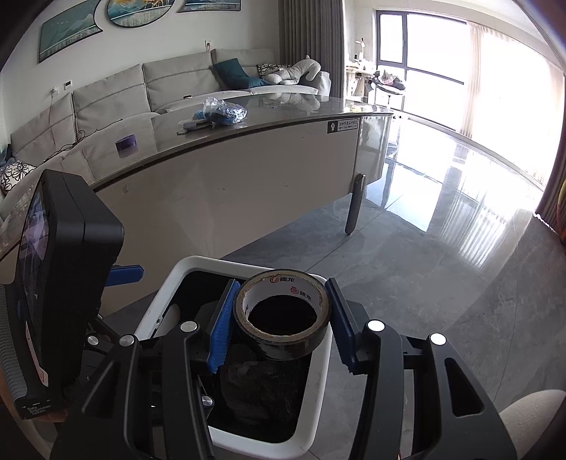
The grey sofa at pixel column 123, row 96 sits 122.2 centimetres from the camera.
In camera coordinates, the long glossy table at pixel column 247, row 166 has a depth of 35.6 centimetres.
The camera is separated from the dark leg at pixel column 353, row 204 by 64.9 centimetres.
